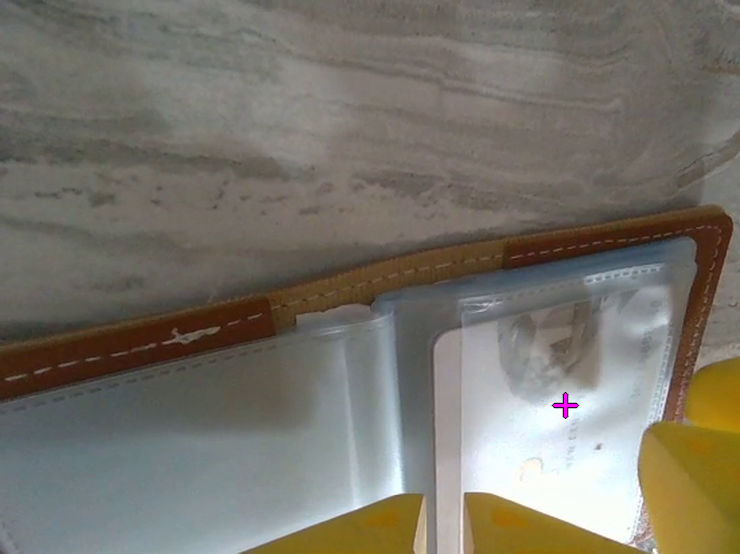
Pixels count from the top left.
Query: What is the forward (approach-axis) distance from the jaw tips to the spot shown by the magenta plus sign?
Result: ~2.4 cm
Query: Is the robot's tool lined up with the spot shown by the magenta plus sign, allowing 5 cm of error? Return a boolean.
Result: true
